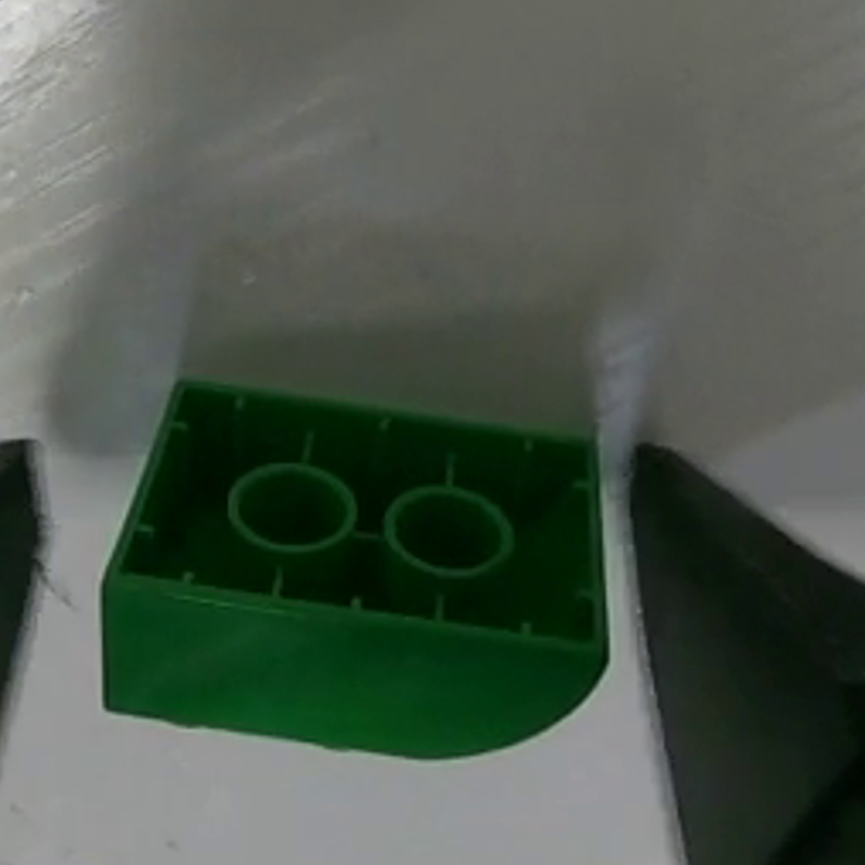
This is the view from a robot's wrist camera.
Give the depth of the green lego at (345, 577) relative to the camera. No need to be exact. Depth: 5 inches.
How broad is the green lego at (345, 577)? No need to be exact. It's about 2 inches across.
